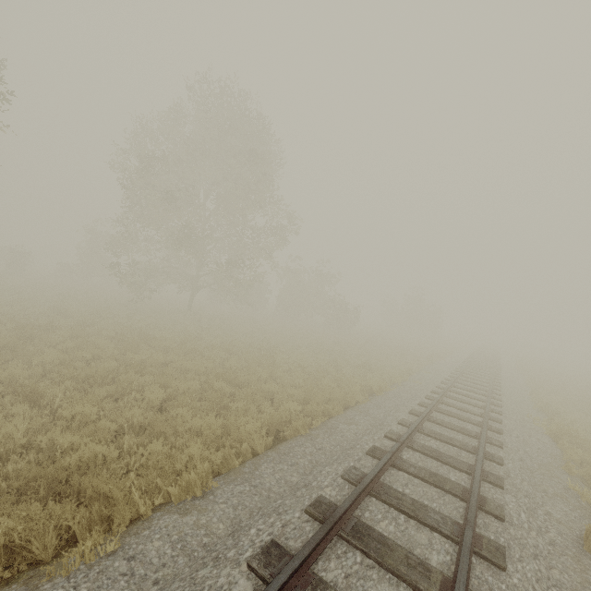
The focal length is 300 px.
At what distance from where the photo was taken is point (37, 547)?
142 inches

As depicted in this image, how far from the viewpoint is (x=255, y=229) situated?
24094 millimetres

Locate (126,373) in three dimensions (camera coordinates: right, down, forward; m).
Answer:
(-5.25, 2.43, 9.21)

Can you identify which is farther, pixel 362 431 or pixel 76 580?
pixel 362 431

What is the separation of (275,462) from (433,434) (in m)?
4.68

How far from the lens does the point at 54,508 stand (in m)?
4.14

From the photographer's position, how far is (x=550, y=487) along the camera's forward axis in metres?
6.75

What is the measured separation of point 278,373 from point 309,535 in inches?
325

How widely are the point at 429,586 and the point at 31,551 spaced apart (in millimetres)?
4887

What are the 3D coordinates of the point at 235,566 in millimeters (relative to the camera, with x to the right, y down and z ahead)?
(-694, 3112, 3393)

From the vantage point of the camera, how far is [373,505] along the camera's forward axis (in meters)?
4.84

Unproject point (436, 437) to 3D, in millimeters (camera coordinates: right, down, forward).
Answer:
(3736, 3761, 7840)

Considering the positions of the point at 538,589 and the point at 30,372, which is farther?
the point at 30,372

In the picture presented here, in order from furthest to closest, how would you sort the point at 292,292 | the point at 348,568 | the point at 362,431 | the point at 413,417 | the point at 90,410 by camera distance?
the point at 292,292
the point at 413,417
the point at 362,431
the point at 90,410
the point at 348,568

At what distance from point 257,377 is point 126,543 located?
24.8ft

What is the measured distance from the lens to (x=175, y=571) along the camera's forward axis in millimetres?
3365

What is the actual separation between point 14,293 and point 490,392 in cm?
2719

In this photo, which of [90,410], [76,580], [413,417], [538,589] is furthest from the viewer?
[413,417]

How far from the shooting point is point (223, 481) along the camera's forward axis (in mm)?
5098

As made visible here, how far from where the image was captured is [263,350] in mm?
16047

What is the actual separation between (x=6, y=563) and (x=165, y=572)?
6.79ft

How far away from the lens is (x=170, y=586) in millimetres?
3137

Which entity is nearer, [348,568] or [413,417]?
[348,568]
